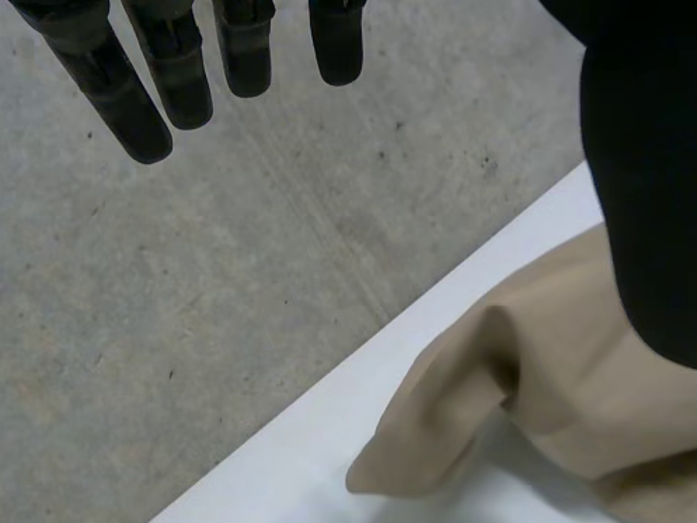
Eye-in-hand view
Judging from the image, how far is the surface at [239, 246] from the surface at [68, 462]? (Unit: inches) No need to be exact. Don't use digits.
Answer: ten inches
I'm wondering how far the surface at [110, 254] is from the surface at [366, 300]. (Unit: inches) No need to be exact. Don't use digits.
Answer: ten inches
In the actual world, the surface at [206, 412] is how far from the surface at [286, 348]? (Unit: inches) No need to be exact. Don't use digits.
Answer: four inches
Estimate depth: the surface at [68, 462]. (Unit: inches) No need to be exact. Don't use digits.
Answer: nineteen inches
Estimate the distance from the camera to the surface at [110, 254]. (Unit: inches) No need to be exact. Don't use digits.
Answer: twenty inches
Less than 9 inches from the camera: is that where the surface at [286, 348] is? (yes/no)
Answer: no
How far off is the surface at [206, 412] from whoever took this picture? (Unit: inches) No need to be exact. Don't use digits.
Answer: twenty-one inches
